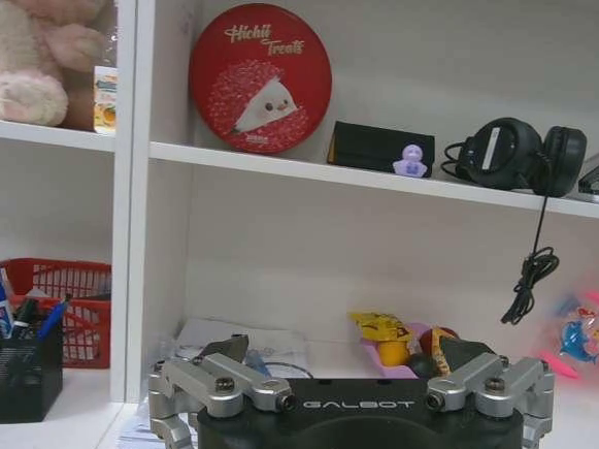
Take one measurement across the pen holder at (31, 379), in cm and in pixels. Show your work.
True span ≈ 11.5 cm
Edge pixels: (31, 325), (31, 421)
Apparent span = 421 − 325 = 96 px
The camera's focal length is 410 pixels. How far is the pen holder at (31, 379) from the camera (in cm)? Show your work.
Distance = focal length × true span / apparent span = 410 × 11.5 / 96 = 49.1 cm
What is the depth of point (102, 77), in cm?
48.8
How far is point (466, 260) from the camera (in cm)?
80.6
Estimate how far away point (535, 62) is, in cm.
72.6
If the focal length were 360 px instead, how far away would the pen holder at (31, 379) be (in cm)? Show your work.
Distance = focal length × true span / apparent span = 360 × 11.5 / 96 = 43.1 cm
